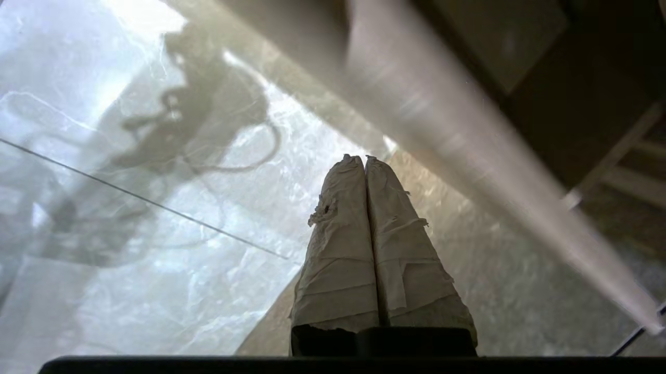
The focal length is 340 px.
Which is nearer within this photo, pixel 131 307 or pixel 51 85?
pixel 51 85

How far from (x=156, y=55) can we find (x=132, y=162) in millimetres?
153

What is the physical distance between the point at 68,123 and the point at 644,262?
24.55 inches

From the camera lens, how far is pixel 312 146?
55.7cm

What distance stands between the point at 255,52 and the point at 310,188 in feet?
0.786

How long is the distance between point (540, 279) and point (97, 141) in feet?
1.840

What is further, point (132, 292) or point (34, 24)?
point (132, 292)

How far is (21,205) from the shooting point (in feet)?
1.516

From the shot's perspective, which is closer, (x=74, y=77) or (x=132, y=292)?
(x=74, y=77)

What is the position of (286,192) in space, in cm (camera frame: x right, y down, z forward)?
(-8.2, 0.9, 58.0)

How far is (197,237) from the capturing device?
57.0cm

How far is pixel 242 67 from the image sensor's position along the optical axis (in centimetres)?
46.6

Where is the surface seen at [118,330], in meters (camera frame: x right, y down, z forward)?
(-0.396, 0.262, 0.612)

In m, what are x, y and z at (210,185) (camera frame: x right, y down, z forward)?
(-0.195, -0.004, 0.529)

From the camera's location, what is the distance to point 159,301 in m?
0.613

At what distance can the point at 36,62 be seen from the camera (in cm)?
38.8

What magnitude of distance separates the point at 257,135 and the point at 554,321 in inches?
17.15

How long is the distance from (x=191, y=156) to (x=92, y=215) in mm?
175

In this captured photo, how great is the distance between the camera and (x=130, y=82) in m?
0.430

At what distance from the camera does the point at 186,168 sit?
50.3cm

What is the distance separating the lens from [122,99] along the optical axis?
0.436 m
